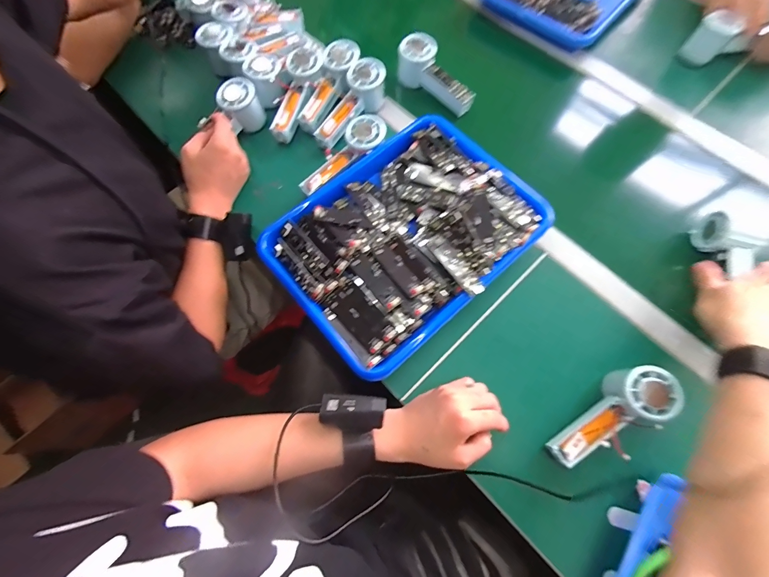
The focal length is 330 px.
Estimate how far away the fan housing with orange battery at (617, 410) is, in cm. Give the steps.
Endpoints: (544, 445), (680, 383)
Physical size: about 17.2 cm
Size in pixels = sqrt((680 - 544)^2 + (445 - 383)^2) = 149 px
Depth = focal length * physical size / size in pixels = 330 * 17.2 / 149 = 38.1 cm
